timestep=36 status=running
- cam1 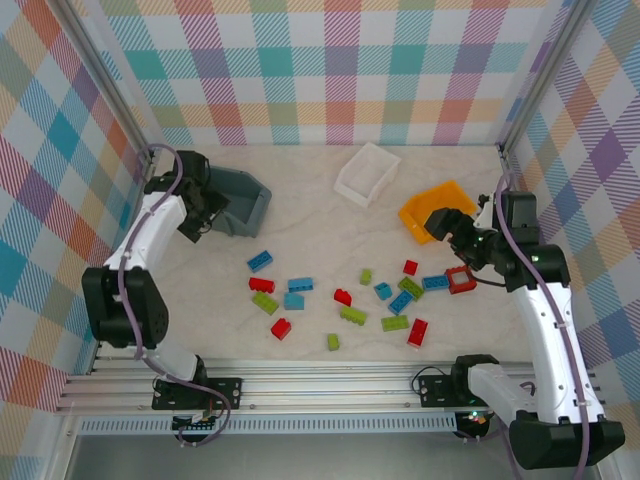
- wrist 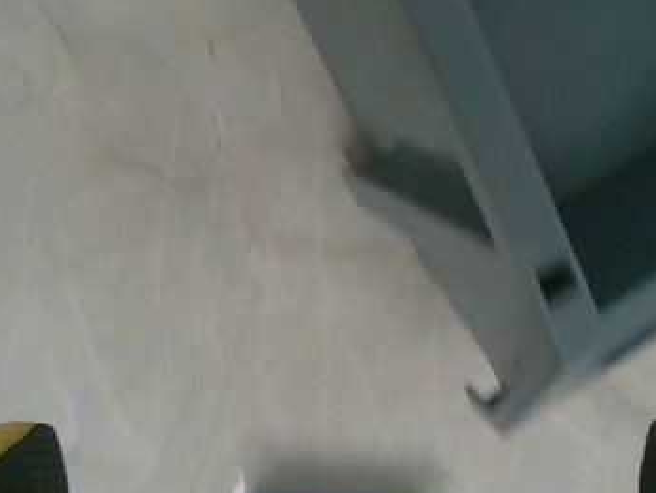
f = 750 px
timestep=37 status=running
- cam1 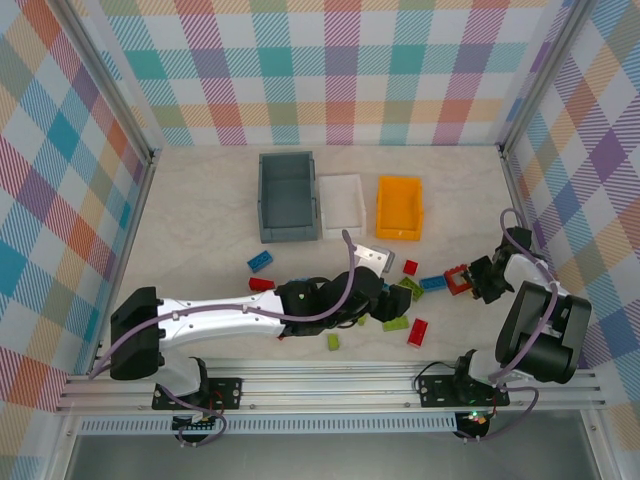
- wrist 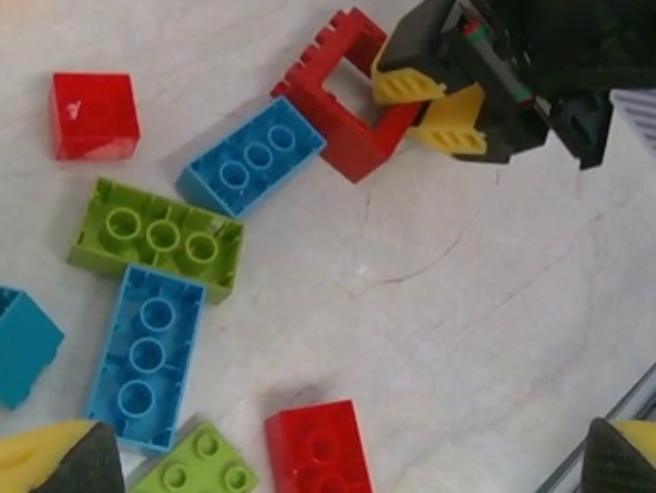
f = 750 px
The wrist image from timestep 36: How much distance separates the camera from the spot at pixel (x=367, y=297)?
The camera is 9.7 inches from the spot at pixel (x=367, y=297).

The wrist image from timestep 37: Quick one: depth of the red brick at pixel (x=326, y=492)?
The red brick at pixel (x=326, y=492) sits about 11.5 inches away.

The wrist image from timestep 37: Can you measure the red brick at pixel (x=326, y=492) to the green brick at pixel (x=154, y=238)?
It comes to 4.7 inches.

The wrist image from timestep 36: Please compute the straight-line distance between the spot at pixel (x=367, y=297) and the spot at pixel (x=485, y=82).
Roughly 5.4 inches in a straight line.

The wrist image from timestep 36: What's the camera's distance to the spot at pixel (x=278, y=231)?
I'd say 9.2 inches.

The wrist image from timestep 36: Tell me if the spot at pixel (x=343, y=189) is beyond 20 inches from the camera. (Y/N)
N

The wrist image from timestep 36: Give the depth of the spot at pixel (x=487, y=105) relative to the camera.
4.6 inches.

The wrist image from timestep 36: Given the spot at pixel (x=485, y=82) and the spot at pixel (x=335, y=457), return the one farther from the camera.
The spot at pixel (x=335, y=457) is more distant.

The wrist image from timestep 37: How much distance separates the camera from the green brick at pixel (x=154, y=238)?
That's 12.0 inches.

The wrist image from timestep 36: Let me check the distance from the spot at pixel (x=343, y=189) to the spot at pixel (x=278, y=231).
Roughly 0.9 inches.

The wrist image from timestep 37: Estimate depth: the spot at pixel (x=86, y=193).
About 12.3 inches from the camera.

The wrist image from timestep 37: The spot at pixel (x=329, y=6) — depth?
The depth is 16.3 inches.

